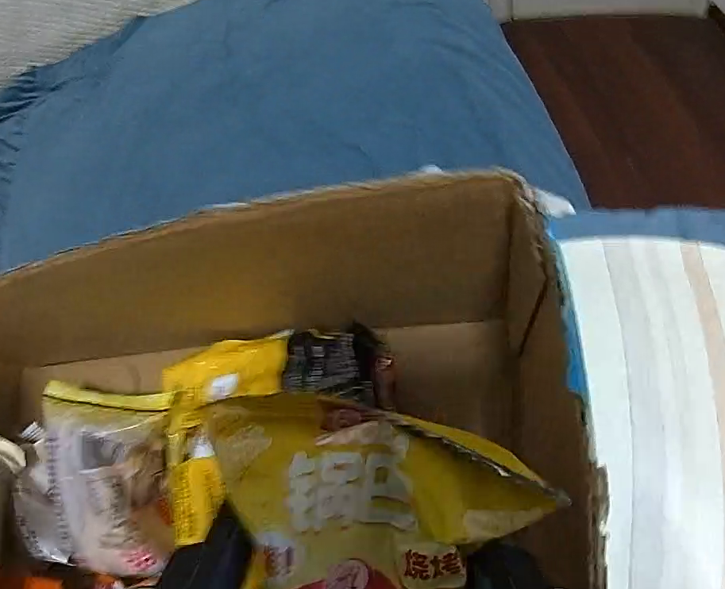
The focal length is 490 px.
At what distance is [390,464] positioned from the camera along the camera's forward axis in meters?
0.09

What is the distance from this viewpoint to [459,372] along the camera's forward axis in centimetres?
22.7

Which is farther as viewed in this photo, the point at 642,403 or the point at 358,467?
the point at 642,403

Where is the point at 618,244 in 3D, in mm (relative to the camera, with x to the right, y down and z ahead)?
(143, -33, 249)

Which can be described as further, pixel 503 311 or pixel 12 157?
pixel 12 157

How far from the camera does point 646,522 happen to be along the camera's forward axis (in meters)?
0.19

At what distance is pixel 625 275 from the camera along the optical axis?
0.787ft

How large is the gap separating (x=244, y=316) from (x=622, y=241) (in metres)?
0.21

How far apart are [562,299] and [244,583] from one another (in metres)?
0.10

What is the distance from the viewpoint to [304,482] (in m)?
0.09

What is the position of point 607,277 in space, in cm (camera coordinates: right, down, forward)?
(13.2, -1.4, 24.2)

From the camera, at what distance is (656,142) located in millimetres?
1190

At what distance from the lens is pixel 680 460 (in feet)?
0.64

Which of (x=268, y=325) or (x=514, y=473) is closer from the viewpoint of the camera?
(x=514, y=473)

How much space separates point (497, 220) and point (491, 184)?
0.065 feet

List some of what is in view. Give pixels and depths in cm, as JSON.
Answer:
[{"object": "yellow panda snack bag", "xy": [369, 556], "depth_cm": 8.7}, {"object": "striped white blanket", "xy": [695, 444], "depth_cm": 19.5}, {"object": "open cardboard box", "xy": [210, 286], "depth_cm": 20.0}]

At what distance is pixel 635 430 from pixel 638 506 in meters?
0.04

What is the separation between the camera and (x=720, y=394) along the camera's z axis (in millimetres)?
202
